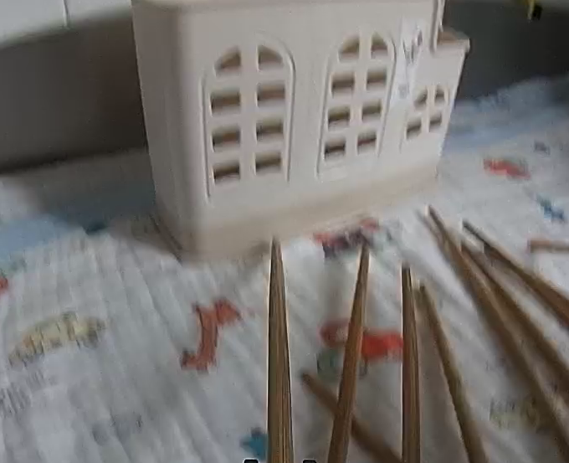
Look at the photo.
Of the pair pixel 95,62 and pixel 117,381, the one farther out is pixel 95,62.
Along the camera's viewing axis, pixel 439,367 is 22.3 centimetres out.
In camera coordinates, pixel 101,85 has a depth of 32.5 centimetres.
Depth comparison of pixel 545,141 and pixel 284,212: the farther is pixel 545,141.
